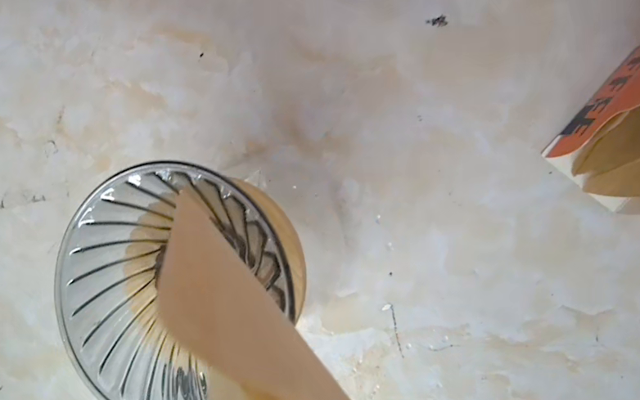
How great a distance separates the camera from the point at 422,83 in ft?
1.267

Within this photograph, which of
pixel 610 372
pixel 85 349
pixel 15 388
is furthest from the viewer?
pixel 15 388

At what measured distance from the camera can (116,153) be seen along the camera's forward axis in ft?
1.355

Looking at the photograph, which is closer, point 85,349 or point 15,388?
point 85,349

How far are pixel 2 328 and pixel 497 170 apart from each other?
0.404 m

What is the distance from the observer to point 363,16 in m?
0.389

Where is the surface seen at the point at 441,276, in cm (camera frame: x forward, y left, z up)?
(38.8, -7.5, -4.7)

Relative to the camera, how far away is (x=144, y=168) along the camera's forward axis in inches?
8.78

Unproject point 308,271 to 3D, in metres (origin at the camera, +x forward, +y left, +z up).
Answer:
(0.397, 0.012, -0.047)

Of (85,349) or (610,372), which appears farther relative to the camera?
(610,372)

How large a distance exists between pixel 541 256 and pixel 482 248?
34mm

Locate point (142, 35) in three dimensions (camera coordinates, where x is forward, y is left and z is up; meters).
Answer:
(0.408, 0.139, 0.120)

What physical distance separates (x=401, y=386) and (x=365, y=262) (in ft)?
0.268

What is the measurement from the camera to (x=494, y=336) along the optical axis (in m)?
0.385

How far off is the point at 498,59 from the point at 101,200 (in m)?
0.268

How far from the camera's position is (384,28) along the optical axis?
15.27 inches

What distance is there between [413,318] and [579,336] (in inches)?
3.77

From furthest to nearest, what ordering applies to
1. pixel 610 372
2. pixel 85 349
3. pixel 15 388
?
pixel 15 388
pixel 610 372
pixel 85 349

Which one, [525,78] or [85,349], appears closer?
[85,349]

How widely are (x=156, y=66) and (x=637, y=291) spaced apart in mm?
345

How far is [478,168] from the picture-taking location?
15.10 inches

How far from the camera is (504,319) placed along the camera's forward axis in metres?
0.384

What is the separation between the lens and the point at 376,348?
0.394 meters
